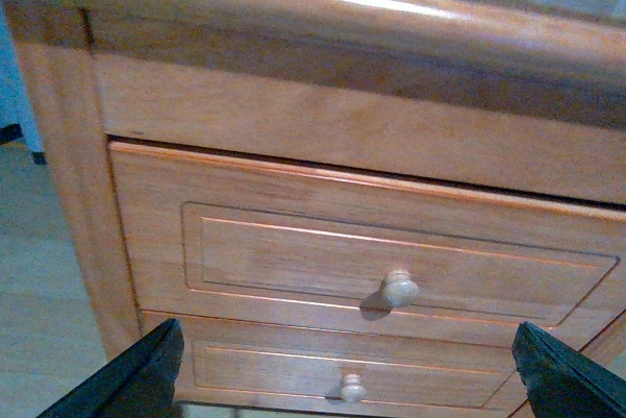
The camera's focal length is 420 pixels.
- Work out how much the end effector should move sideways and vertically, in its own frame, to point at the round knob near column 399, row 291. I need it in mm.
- Move 50 millimeters right and 92 millimeters down.
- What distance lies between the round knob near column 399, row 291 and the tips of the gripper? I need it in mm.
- 180 millimeters away.
